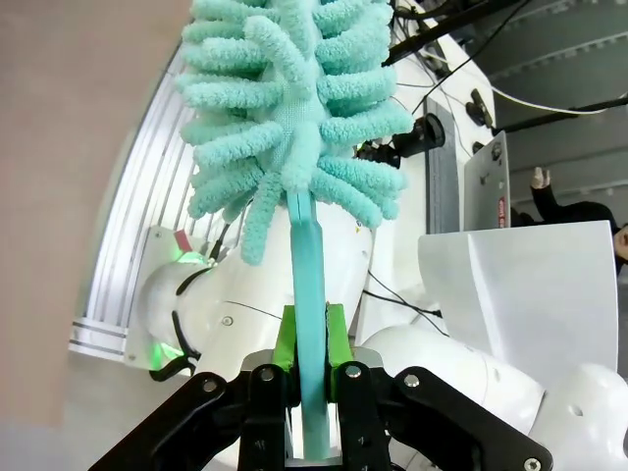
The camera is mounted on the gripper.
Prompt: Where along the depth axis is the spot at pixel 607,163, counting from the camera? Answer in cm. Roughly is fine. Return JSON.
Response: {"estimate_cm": 176}

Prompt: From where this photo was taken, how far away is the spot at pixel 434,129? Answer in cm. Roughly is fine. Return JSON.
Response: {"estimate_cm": 75}

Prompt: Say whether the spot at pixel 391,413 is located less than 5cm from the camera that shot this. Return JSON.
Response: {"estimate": false}

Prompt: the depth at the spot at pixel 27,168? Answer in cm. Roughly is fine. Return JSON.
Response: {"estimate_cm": 33}

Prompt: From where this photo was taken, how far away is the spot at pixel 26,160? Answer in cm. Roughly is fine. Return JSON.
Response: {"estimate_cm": 33}

